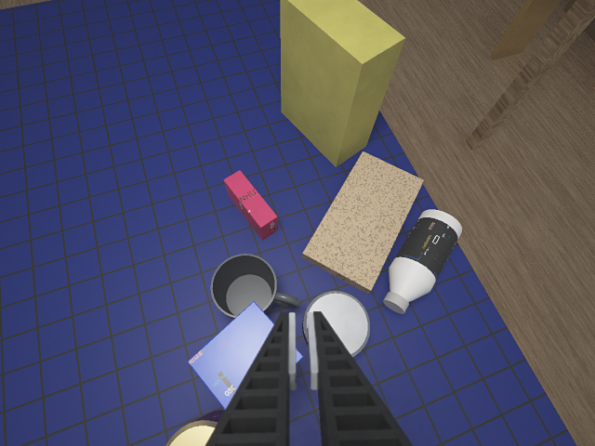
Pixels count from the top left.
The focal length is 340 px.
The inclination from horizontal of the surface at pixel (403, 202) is 0 degrees.
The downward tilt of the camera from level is 66 degrees.
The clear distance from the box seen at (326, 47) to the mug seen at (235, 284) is 8 in.
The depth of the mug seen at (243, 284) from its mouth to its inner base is 3 in.
